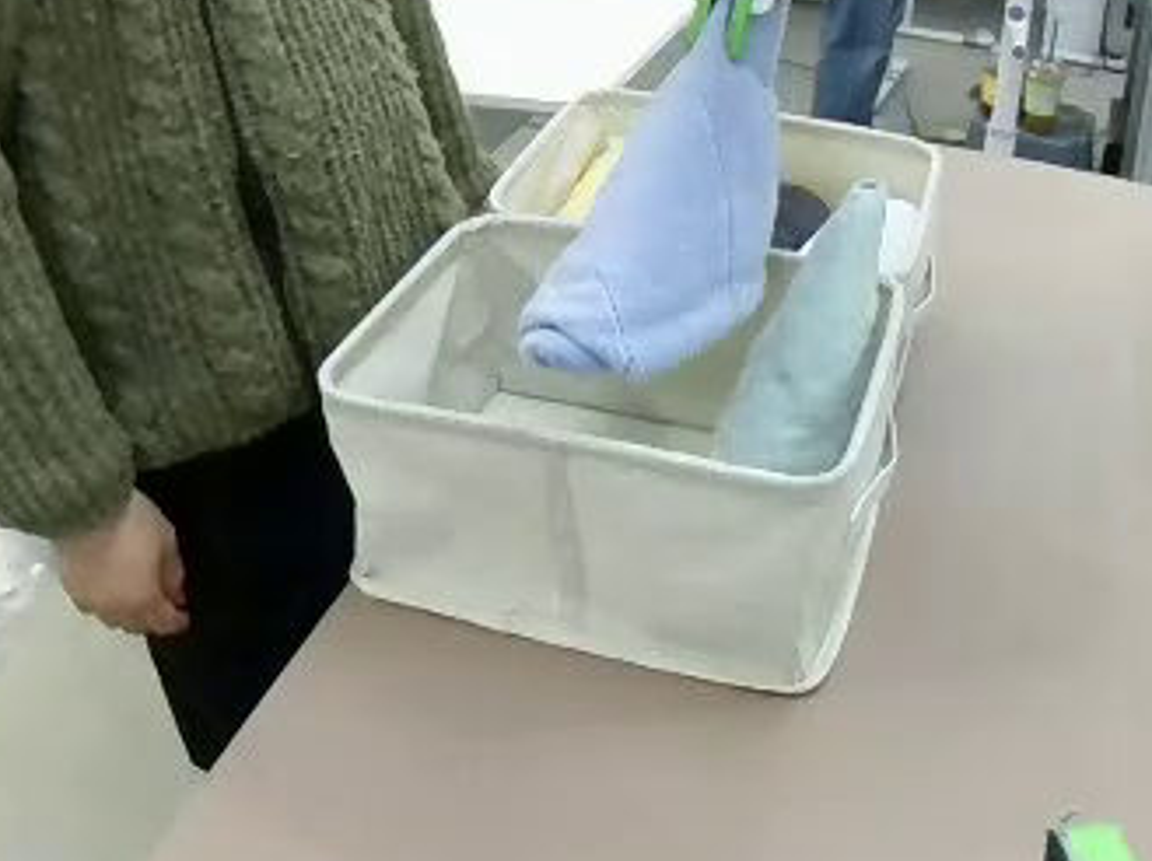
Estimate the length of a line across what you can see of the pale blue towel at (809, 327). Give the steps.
True size: about 5.2 cm
Edge pixels: (776, 312), (866, 352)
Size in the image = sqrt((866 - 776)^2 + (352 - 312)^2) = 98 px
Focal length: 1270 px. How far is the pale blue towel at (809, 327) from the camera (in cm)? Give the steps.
Depth = focal length * true size / size in the image = 1270 * 5.2 / 98 = 67.4 cm
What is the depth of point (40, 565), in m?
2.063
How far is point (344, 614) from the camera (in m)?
0.708
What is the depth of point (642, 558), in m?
0.629
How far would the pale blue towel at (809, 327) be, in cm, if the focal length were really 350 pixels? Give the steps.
Depth = focal length * true size / size in the image = 350 * 5.2 / 98 = 18.6 cm
